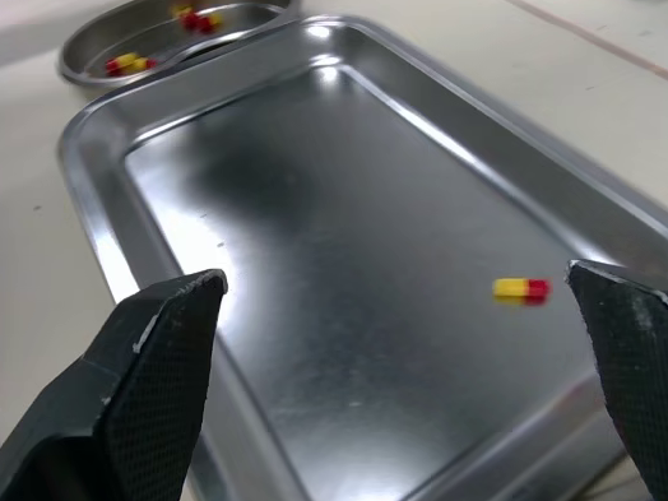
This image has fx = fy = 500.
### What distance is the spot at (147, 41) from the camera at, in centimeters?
39.4

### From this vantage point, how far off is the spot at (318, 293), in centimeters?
22.3

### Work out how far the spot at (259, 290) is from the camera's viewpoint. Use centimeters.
22.8

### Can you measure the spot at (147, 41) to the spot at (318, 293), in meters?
0.287

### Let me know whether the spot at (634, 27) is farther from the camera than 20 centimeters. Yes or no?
yes

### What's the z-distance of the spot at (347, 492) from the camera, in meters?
0.169

